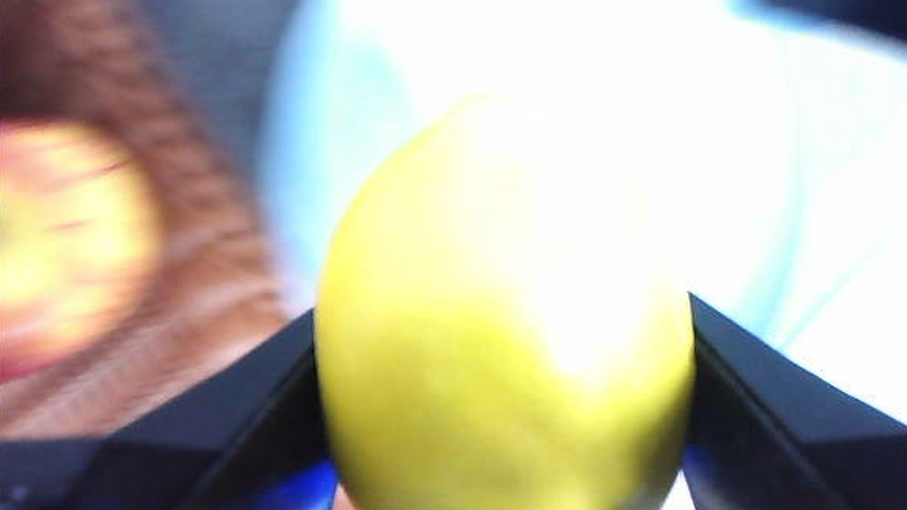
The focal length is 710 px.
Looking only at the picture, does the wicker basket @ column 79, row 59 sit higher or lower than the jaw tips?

Higher.

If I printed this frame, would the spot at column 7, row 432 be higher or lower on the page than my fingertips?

Lower.

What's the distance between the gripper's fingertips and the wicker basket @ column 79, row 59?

170 mm.

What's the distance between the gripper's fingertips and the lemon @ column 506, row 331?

53 mm.

